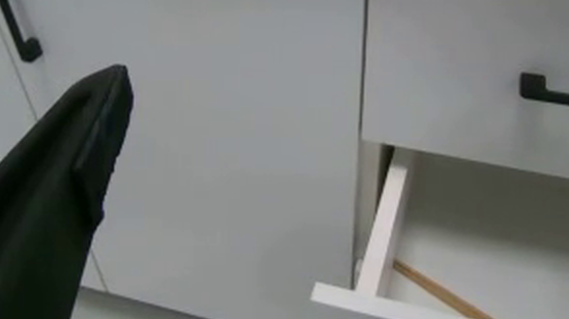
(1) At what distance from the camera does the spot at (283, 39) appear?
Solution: 55.1 cm
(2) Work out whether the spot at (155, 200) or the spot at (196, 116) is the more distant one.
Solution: the spot at (155, 200)
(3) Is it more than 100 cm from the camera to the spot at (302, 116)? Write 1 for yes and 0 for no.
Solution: 0
